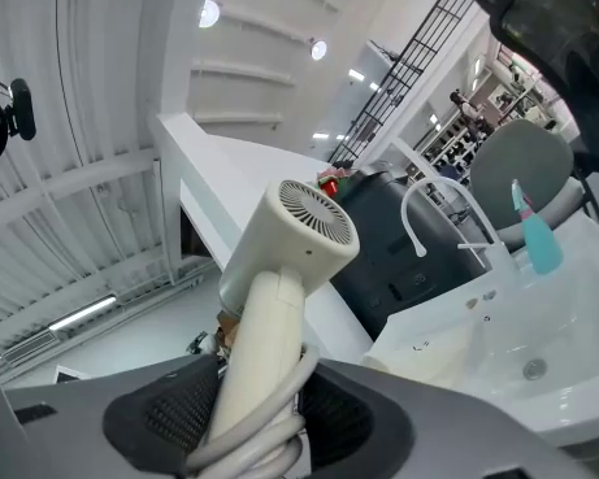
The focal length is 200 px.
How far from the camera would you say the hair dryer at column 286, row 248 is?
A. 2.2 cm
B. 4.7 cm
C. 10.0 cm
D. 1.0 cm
C

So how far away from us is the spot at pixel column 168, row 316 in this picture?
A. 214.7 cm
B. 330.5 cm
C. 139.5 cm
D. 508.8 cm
B

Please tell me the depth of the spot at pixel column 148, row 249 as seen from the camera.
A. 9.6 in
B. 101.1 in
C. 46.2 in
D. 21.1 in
B

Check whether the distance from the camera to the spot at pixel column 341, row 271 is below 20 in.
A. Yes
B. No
B

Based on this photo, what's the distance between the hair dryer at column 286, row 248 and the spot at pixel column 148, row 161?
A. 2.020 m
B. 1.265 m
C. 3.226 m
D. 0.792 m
A

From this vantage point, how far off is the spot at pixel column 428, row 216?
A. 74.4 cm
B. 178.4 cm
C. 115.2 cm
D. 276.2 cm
A

